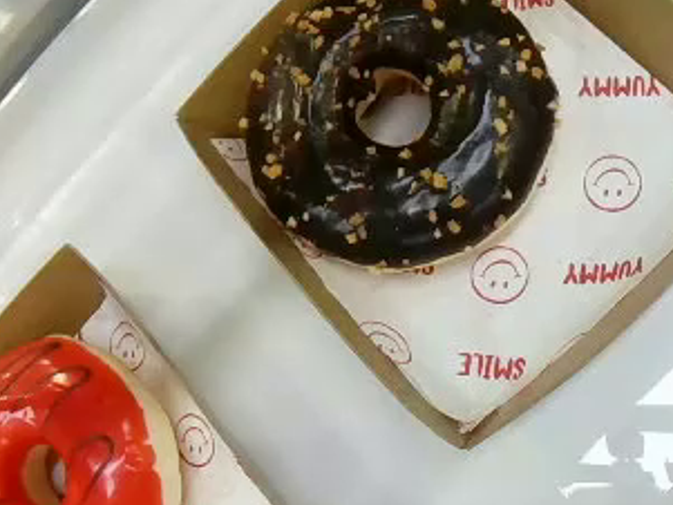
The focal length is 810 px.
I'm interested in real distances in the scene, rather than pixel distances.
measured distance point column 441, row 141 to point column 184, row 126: 3.6 inches.
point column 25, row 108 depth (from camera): 12.0 inches.
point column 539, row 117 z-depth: 8.8 inches.
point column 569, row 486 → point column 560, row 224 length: 3.0 inches.
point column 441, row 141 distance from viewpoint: 8.9 inches.
